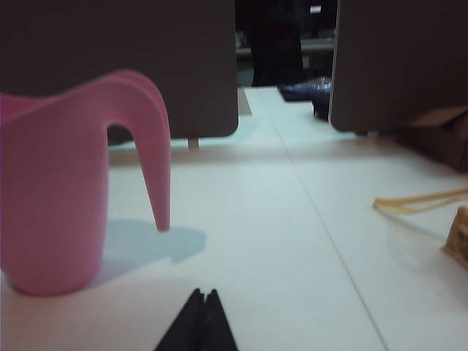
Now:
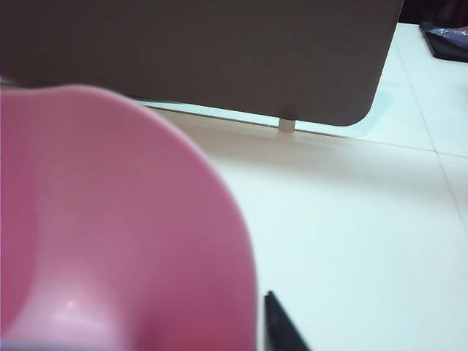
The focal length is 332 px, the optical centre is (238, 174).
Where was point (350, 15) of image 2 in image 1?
[212, 72]
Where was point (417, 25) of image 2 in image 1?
[276, 86]
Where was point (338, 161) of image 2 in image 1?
[227, 154]
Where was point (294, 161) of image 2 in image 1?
[200, 158]
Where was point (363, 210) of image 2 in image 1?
[241, 170]
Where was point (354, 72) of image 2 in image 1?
[223, 102]
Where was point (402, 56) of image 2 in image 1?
[265, 104]
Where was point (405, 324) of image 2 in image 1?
[263, 201]
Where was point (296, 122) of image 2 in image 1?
[199, 141]
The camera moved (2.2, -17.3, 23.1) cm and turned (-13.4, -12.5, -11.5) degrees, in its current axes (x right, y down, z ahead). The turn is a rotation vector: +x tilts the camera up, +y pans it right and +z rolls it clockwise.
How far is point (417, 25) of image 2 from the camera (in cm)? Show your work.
Same point in image 1: (276, 86)
Lens distortion: small
Corrected for the turn = (276, 86) rotated by (13.4, 12.5, 11.5) degrees = (389, 7)
Disparity in x = 389 - 417 = -28 px
Pixels from centre = 389 - 238 = 151 px
Depth = (focal length * move right - pixels from centre * move ahead) / disparity = (332 * 2.2 - 151 * 23.1) / (-28) = (730.4 - 3488.1) / (-28) = -2757.7 / (-28) = 98.5 cm
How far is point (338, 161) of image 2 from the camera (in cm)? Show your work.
Same point in image 1: (227, 154)
Lens distortion: small
Corrected for the turn = (227, 154) rotated by (13.4, 12.5, 11.5) degrees = (314, 78)
Disparity in y = 78 - 161 = -83 px
Pixels from centre = 78 - 174 = -96 px
Depth = (focal length * move down - pixels from centre * move ahead) / disparity = (332 * (-17.3) - (-96) * 23.1) / (-83) = (-5743.6 - (-2217.6)) / (-83) = -3526 / (-83) = 42.5 cm
